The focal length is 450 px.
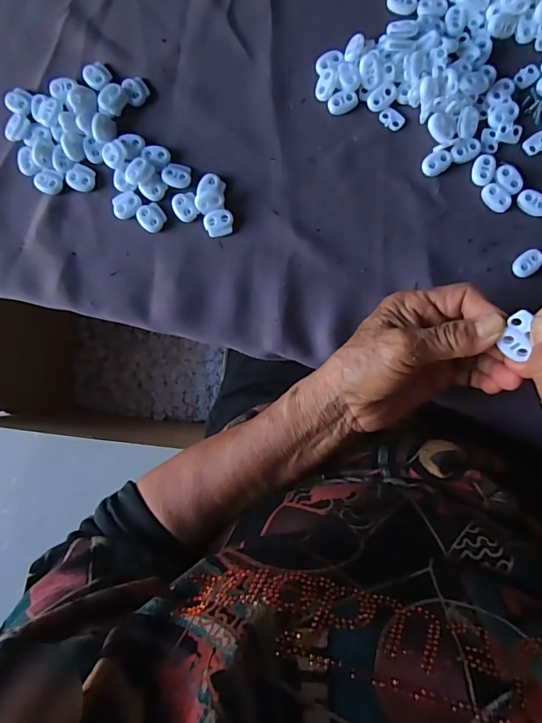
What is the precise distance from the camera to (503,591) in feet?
0.732

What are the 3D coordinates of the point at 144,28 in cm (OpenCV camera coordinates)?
(-9.9, -26.1, 35.4)

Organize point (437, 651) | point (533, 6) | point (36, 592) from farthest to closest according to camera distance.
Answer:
point (533, 6), point (36, 592), point (437, 651)

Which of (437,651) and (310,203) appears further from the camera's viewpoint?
(310,203)

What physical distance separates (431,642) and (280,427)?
0.135 meters

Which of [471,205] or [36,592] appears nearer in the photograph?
[36,592]

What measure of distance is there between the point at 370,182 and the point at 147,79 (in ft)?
0.625

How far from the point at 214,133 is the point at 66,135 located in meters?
0.112

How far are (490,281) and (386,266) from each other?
2.97 inches

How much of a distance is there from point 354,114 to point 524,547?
317 millimetres

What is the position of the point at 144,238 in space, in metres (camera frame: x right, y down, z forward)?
(-0.096, -0.094, 0.344)

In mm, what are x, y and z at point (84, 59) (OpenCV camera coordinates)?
(-146, -238, 355)

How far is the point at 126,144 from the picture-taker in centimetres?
34.1

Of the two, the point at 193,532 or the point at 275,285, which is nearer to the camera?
the point at 193,532

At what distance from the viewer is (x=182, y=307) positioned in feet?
1.115

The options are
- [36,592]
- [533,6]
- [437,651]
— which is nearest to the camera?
[437,651]

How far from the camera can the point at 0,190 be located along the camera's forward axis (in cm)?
35.2

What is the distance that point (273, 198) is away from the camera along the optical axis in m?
0.339

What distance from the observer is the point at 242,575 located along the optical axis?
8.45 inches

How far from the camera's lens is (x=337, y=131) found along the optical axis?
0.340m

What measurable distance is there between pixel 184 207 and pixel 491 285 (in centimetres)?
23.3

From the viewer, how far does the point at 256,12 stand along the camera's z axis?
1.139 ft

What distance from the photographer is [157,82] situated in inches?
13.80
